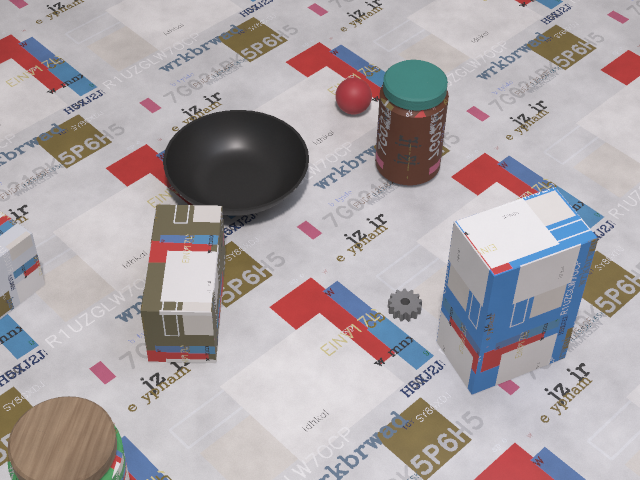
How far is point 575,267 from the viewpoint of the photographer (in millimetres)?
972

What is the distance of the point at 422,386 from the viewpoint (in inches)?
41.45

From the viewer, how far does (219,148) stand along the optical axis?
4.072 ft

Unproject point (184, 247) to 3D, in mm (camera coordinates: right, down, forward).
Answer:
(-122, 7, 1061)

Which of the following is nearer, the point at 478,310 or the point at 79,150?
the point at 478,310

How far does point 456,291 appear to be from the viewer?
1.01 metres

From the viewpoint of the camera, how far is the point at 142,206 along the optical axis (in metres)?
1.20

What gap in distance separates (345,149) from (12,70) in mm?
395

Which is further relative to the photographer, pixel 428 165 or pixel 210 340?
pixel 428 165

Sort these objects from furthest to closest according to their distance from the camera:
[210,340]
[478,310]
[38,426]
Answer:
[210,340], [478,310], [38,426]

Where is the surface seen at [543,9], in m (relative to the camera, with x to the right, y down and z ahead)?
(0.270, -0.278, 1.426)

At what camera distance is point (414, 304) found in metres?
1.10

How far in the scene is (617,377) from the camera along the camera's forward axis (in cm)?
106.2

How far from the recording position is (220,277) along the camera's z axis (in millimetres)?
1094

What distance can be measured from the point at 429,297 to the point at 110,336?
300 millimetres

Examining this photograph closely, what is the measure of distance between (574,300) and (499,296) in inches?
3.67

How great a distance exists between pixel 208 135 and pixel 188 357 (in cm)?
27.8

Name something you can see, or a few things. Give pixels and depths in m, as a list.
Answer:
- ball (353, 95): 1.265 m
- box (513, 288): 0.952 m
